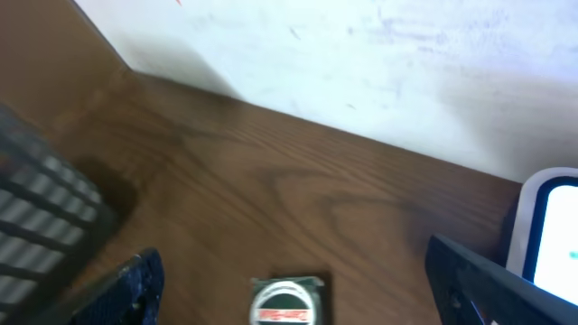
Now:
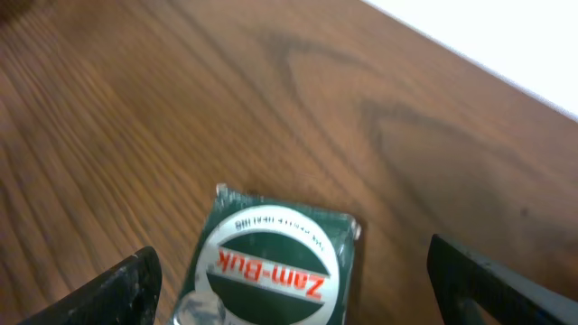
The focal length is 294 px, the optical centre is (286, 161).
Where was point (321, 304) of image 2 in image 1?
[307, 323]
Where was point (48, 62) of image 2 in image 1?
[157, 231]
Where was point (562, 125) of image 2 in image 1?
[443, 172]
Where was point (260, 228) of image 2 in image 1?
[274, 294]
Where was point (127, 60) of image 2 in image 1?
[193, 217]
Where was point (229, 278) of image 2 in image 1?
[266, 321]
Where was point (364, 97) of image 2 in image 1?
[321, 195]
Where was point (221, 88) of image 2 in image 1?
[244, 217]
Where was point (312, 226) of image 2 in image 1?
[296, 286]
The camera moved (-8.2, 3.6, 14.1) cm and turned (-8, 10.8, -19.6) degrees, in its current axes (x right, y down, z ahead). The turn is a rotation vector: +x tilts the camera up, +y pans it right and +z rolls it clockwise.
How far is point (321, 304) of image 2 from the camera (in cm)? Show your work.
In image 1: (307, 323)
Lens distortion: small
With the camera's turn undone = (307, 323) rotated by (8, -10.8, 19.6) degrees = (206, 265)
Shift in x = 206 - 321 = -115 px
Pixels from centre = 206 - 286 = -80 px
Depth = (focal length × move right - pixels from centre × move ahead) / shift = (294 × (-8.2) - (-80) × 14.1) / (-115) = (-2410.8 - (-1128)) / (-115) = -1282.8 / (-115) = 11.2 cm
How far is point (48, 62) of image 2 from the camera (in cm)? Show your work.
In image 1: (157, 231)
Lens distortion: small
With the camera's turn undone = (157, 231) rotated by (8, -10.8, 19.6) degrees = (76, 133)
Shift in y = 133 - 62 = 71 px
Pixels from centre = 133 - 161 = -28 px
Depth = (focal length × move down - pixels from centre × move ahead) / shift = (294 × 3.6 - (-28) × 14.1) / 71 = (1058.4 - (-394.8)) / 71 = 1453.2 / 71 = 20.5 cm
